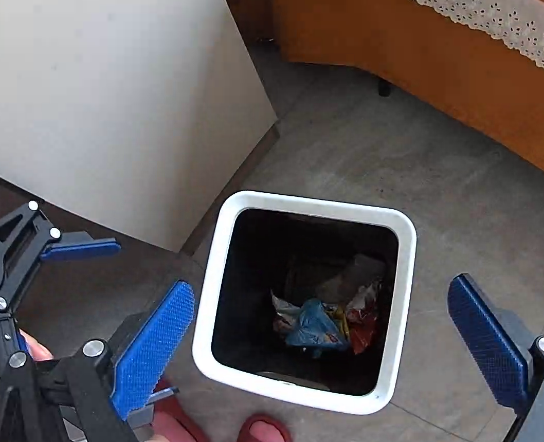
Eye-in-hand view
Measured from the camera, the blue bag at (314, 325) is 44.7 cm away.
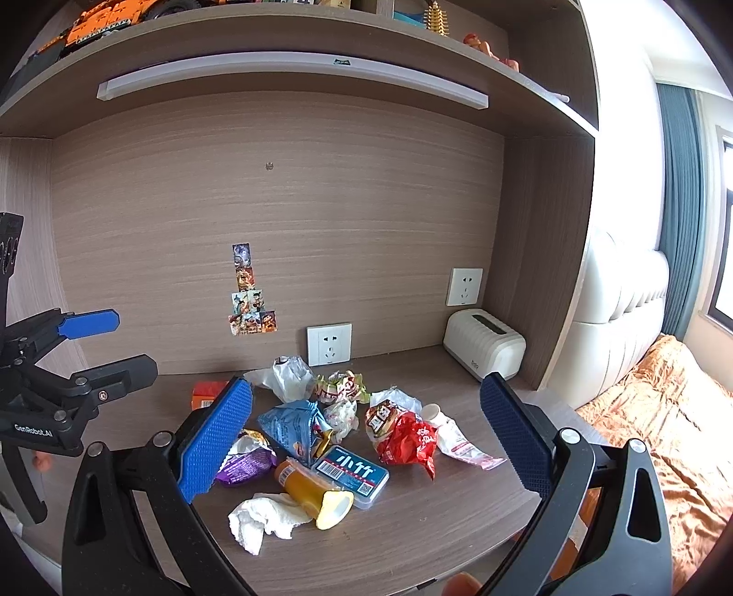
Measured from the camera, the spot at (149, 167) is 30.8 cm away.
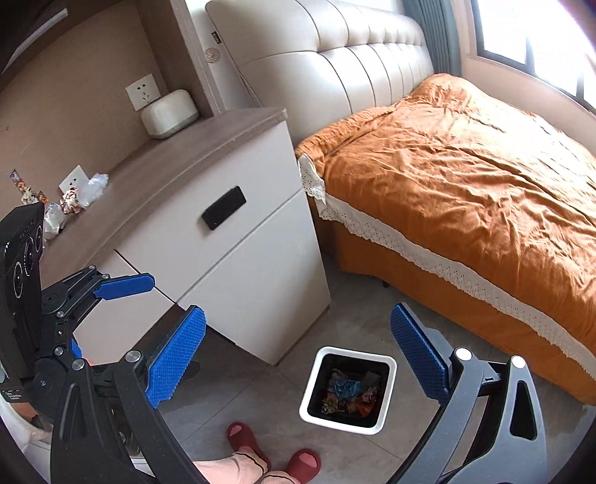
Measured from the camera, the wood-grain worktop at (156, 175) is 27.4 cm away.
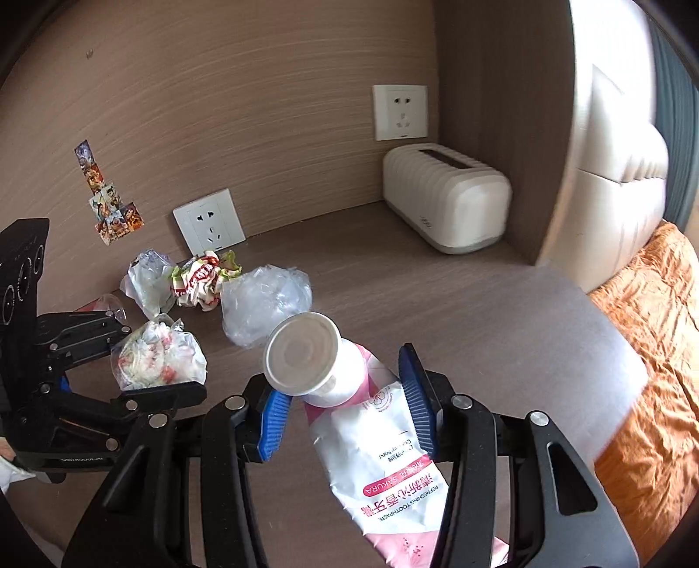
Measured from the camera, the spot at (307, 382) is 7.9 cm away.
